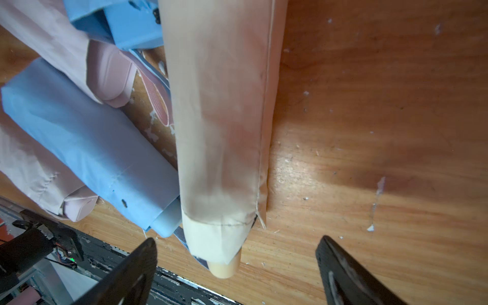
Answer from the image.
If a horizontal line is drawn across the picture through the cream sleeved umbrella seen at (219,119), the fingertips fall below it.
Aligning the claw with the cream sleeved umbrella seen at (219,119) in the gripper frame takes 1.0cm left and 6.3cm up.
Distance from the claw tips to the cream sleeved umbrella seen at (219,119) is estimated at 6.6cm.
